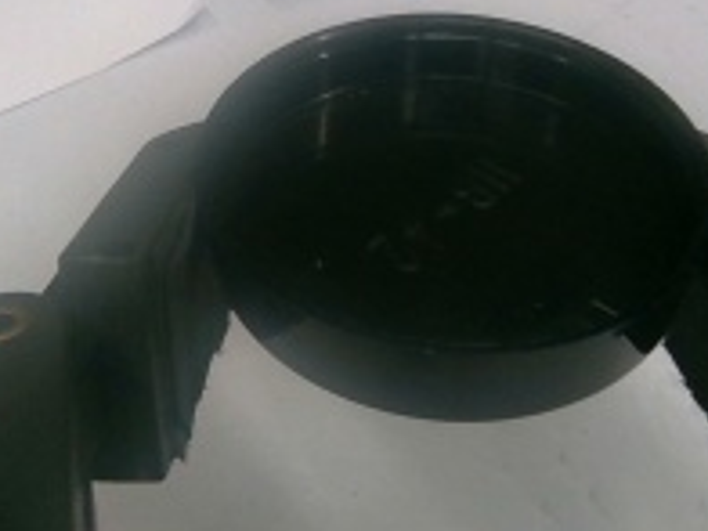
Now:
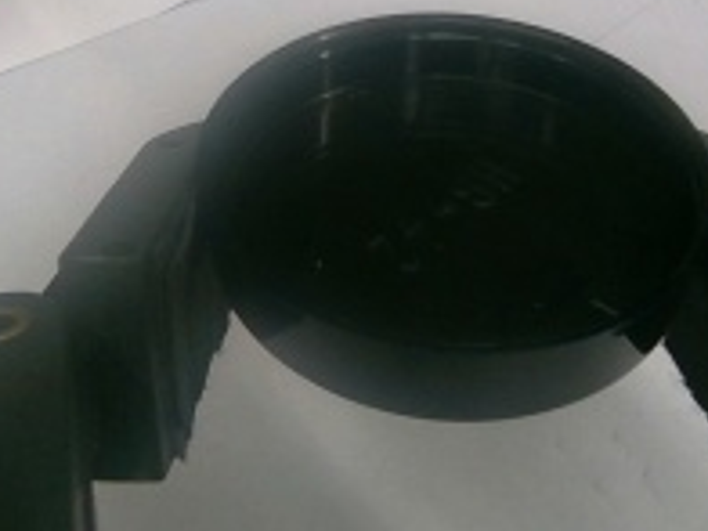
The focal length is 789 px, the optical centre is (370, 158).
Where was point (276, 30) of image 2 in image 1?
[221, 77]
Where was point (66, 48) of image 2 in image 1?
[16, 107]
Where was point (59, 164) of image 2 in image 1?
[9, 219]
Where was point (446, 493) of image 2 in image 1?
[393, 522]
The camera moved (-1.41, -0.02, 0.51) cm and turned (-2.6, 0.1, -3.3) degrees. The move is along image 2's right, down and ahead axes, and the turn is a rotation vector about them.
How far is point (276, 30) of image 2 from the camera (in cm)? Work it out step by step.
In image 1: (221, 77)
Lens distortion: small
With the camera's turn undone = (221, 77) rotated by (2.6, -0.1, 3.3) degrees = (225, 32)
Parallax in x = 225 - 276 = -51 px
Pixels from centre = 225 - 370 = -145 px
Depth = (focal length * move right - pixels from centre * move ahead) / parallax = (789 * (-1.41) - (-145) * 0.51) / (-51) = (-1112.49 - (-73.95)) / (-51) = -1038.54 / (-51) = 20.4 cm
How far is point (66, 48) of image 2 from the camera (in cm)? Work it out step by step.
In image 1: (16, 107)
Lens distortion: small
With the camera's turn undone = (16, 107) rotated by (2.6, -0.1, 3.3) degrees = (17, 50)
Parallax in x = 17 - 66 = -49 px
Pixels from centre = 17 - 370 = -353 px
Depth = (focal length * move right - pixels from centre * move ahead) / parallax = (789 * (-1.41) - (-353) * 0.51) / (-49) = (-1112.49 - (-180.03)) / (-49) = -932.46 / (-49) = 19.0 cm
